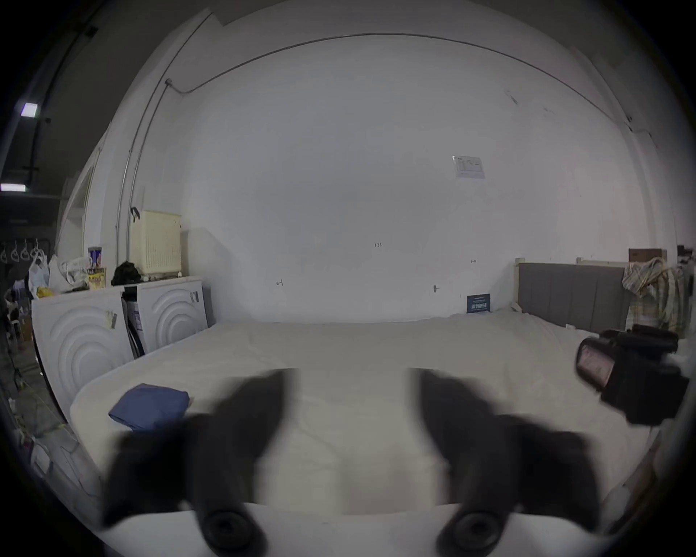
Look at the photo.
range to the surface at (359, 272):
1.2 meters.
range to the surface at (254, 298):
1.3 meters.
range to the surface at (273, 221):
1.3 meters.
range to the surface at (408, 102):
1.1 meters.
